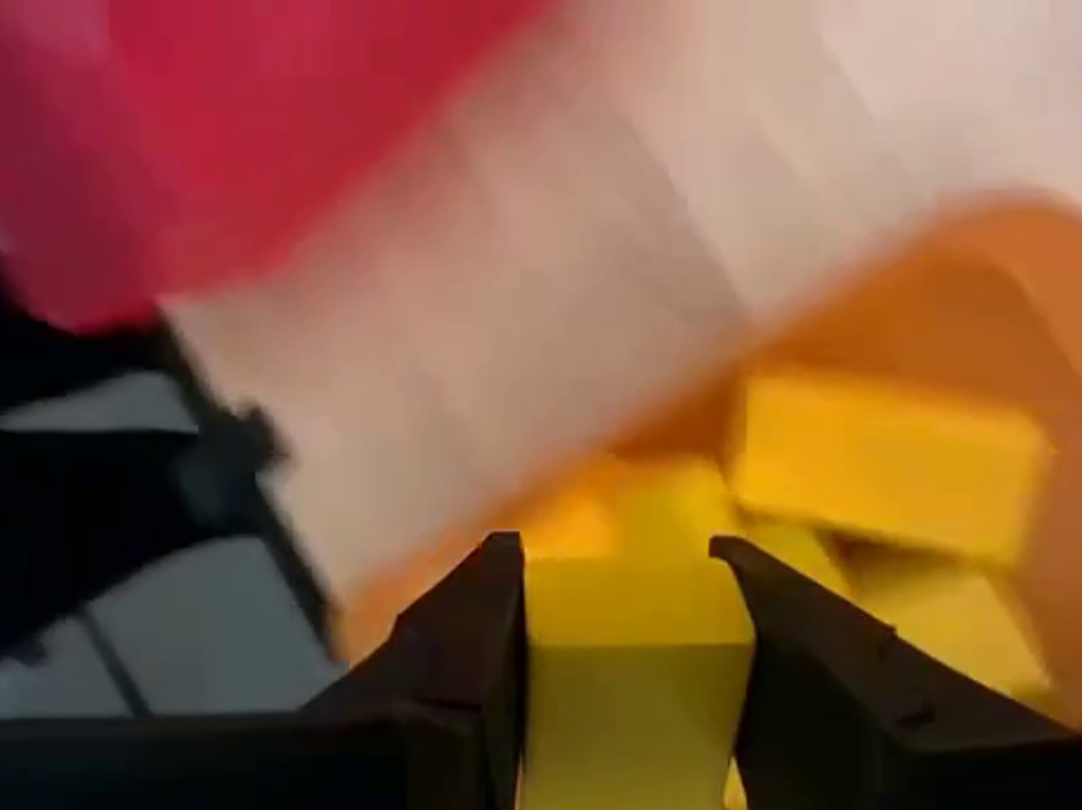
Question: how wide the yellow block near <901, 464> is, in cm?
Answer: 3

